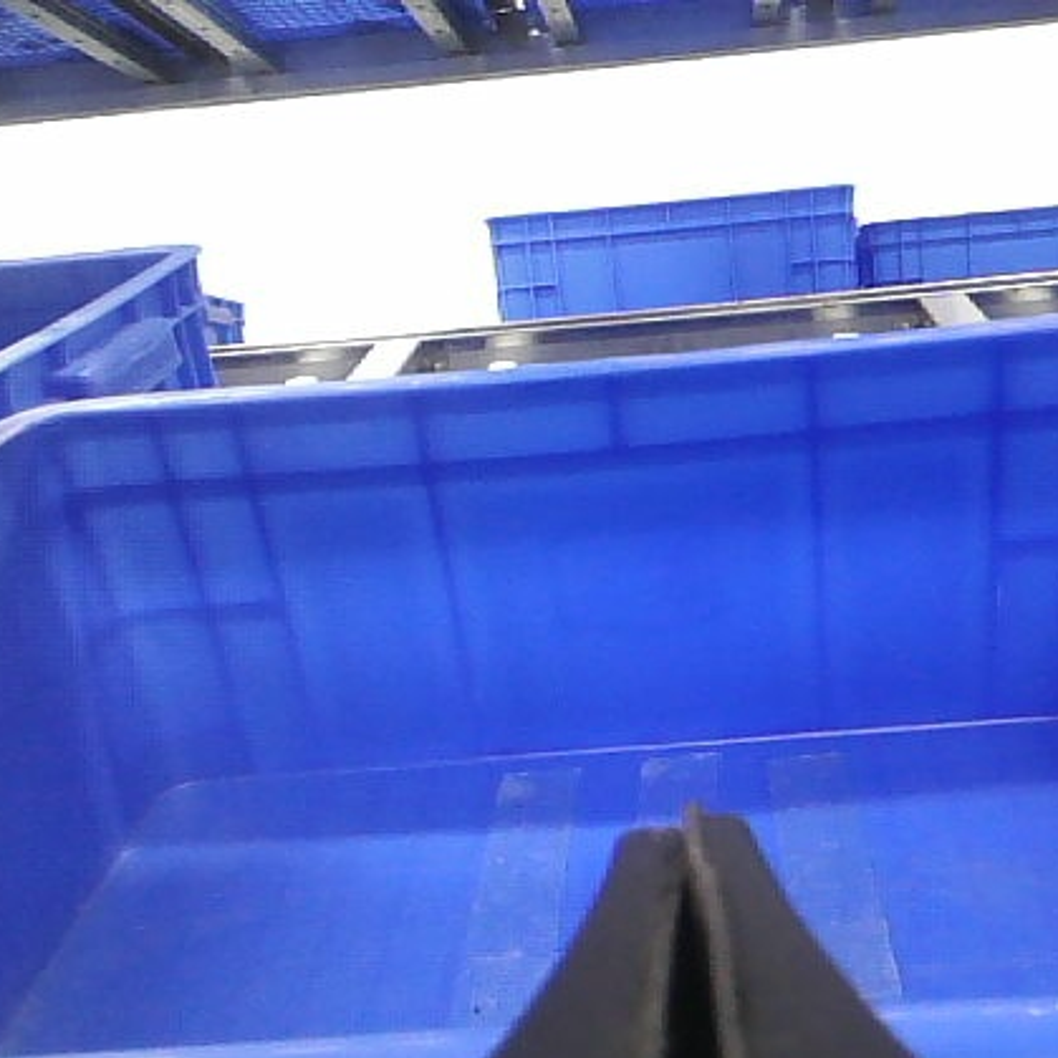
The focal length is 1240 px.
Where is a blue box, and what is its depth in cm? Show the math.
Location: (751, 246)
Edges: (498, 270), (855, 237)
Size in the image = sqrt((855 - 498)**2 + (270 - 237)**2) = 359 px
True size ~ 42.4 cm
Distance = focal length * true size / size in the image = 1240 * 42.4 / 359 = 146.5 cm
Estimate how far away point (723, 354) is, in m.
0.436
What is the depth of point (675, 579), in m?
0.466
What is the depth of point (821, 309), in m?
1.111
